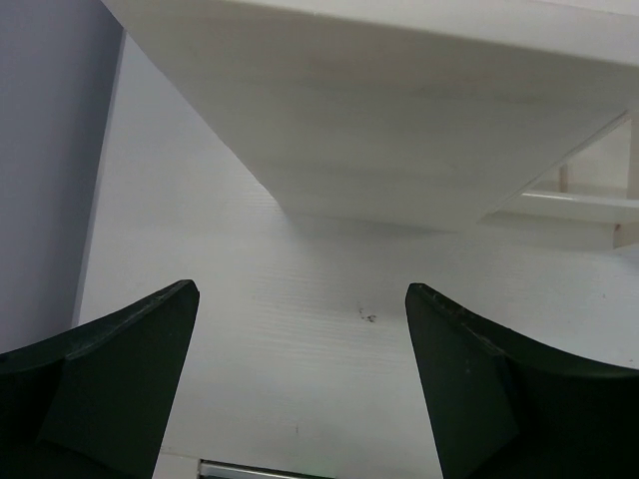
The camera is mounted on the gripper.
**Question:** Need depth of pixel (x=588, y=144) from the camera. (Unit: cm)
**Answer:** 14.6

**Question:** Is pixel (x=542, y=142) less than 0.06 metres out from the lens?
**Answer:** no

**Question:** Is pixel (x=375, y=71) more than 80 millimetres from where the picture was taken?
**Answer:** yes

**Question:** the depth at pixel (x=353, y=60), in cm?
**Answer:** 11.7

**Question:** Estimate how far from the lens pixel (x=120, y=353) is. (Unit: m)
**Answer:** 0.093

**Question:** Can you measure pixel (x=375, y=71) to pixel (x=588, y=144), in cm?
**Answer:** 9.0

